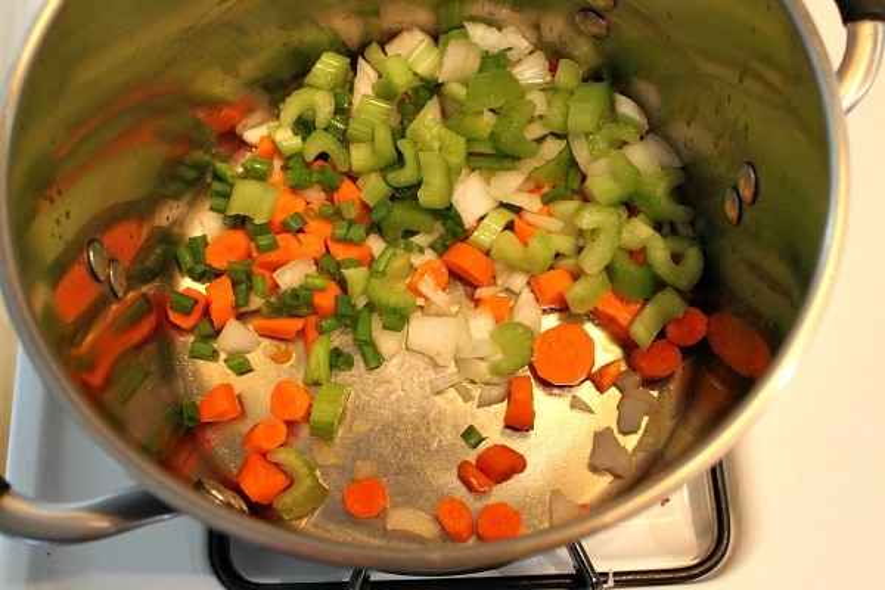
Operator: how wide would u say the white onion piece at 472,196 is
(in millimetres) Answer in a sentence.
Robot: The width across the white onion piece at 472,196 works out to 16mm.
Operator: So how far away from us is the white onion piece at 472,196 in this picture? (in millimetres) Answer in a sentence.
Robot: The range from the camera to the white onion piece at 472,196 is 461mm.
Operator: Check whether the width of the chopped celery at 301,484 is under 40mm. Reply YES or NO.
Robot: YES
Operator: What's the end-to-end length of the metal rivet on pot at 220,494? (in millimetres) Answer in a sentence.
Robot: Measured end to end, the metal rivet on pot at 220,494 is approximately 18mm.
Operator: The diced onion at 412,522 length? (in millimetres) Answer in a sentence.
Robot: Physically, the diced onion at 412,522 is about 19mm in length.
Operator: Find the distance between the diced onion at 412,522 and the camera. (in millimetres) Answer in a sentence.
Robot: Along the camera's viewing axis, the diced onion at 412,522 is 428mm out.
Operator: Give me the range from the camera to the metal rivet on pot at 220,494. (in millimetres) Answer in a sentence.
Robot: In this image, the depth of the metal rivet on pot at 220,494 is roughly 382mm.
